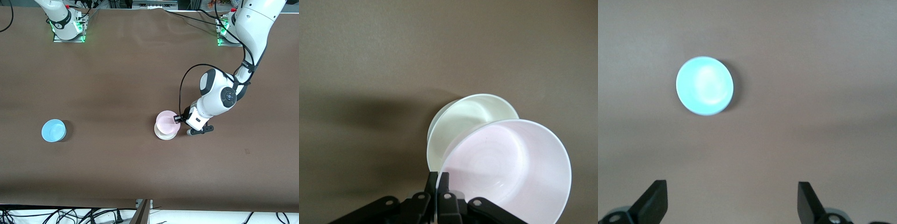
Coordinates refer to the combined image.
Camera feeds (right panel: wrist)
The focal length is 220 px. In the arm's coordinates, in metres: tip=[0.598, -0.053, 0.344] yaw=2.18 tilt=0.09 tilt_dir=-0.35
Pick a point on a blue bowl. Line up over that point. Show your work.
Blue bowl: at (704, 85)
Spot straight below the gripper: (754, 106)
Offset right in the image: about -0.110 m
Offset up in the image: about 0.047 m
Image right, in the arm's axes = (cos(yaw), sin(yaw)) = (cos(2.18), sin(2.18)) = (-0.572, 0.820)
Image up, in the arm's axes = (-sin(yaw), cos(yaw)) = (-0.820, -0.572)
Move = offset right * image right + offset up * image up = -0.110 * (-0.572, 0.820) + 0.047 * (-0.820, -0.572) = (0.024, -0.117) m
Goal = tip + move = (0.598, -0.053) + (0.024, -0.117) = (0.622, -0.170) m
Length of the move = sqrt(0.024^2 + (-0.117)^2) = 0.119 m
Lined up before the move (within 0.02 m)? 0.119 >= 0.02, so no
